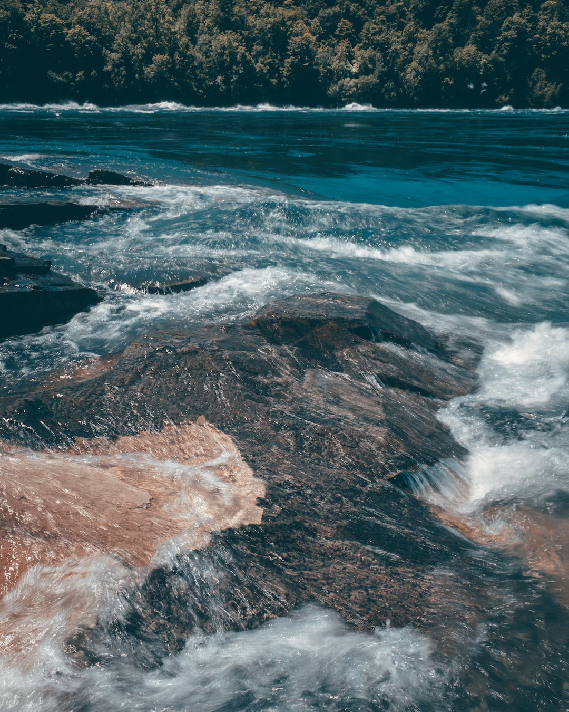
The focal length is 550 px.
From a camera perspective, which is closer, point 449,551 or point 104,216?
point 449,551

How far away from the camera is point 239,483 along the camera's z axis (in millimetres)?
4383

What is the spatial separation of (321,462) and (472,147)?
32.4 metres

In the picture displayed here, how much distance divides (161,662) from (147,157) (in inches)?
979

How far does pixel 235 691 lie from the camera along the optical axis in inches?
128

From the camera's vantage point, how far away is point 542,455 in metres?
6.05

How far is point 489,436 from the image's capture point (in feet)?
20.9

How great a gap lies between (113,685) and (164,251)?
11000 millimetres

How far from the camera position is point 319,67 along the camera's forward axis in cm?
7819

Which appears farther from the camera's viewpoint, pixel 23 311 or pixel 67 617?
pixel 23 311

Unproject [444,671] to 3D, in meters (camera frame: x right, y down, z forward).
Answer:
(0.99, 1.94, 3.39)

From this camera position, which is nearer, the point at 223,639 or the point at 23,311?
the point at 223,639

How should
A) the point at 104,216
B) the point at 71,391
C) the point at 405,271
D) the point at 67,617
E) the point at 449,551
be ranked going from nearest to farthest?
the point at 67,617 < the point at 449,551 < the point at 71,391 < the point at 405,271 < the point at 104,216

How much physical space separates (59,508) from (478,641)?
295 cm

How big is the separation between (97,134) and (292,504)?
35280mm

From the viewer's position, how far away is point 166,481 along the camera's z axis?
4371mm

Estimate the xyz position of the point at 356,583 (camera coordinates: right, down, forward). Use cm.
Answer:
(50, 158, 384)

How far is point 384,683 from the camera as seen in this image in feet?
10.9

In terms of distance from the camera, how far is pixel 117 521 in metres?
3.85

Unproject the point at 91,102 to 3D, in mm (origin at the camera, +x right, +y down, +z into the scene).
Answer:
(-25040, -32897, 71438)

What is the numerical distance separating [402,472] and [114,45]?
83945 mm

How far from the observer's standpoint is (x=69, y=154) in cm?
2386

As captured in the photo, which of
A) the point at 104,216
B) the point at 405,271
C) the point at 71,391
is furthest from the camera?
the point at 104,216
